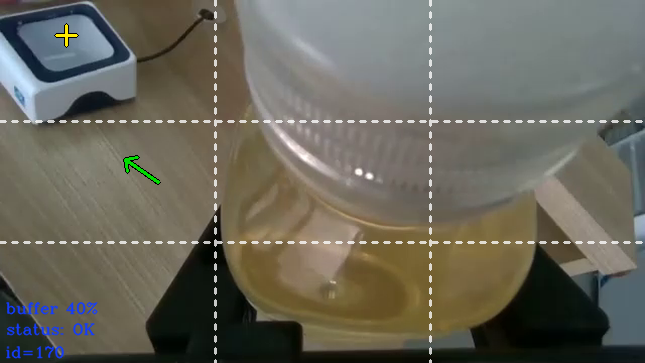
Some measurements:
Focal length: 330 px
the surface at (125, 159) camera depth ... 38.4 cm
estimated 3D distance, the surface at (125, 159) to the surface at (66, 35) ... 14.3 cm
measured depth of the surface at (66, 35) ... 35.3 cm
